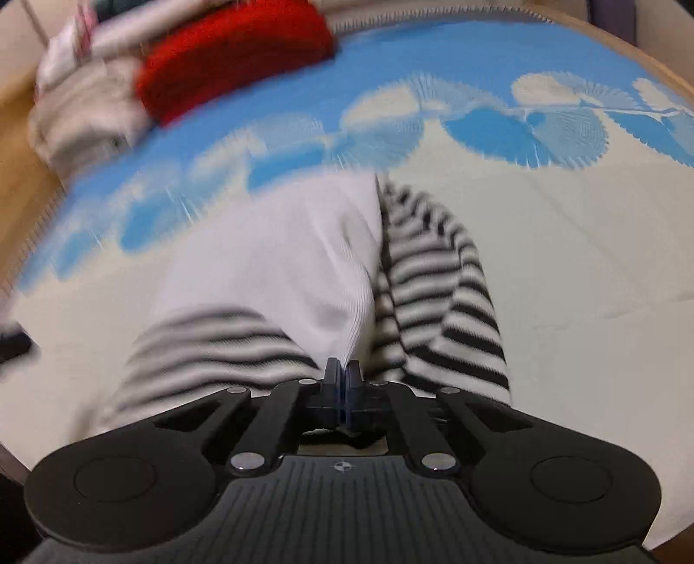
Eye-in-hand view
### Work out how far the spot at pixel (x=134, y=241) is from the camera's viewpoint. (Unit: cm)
About 46.7 cm.

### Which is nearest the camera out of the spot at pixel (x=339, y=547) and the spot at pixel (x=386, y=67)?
The spot at pixel (x=339, y=547).

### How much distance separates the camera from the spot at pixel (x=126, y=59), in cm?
About 63.4 cm.

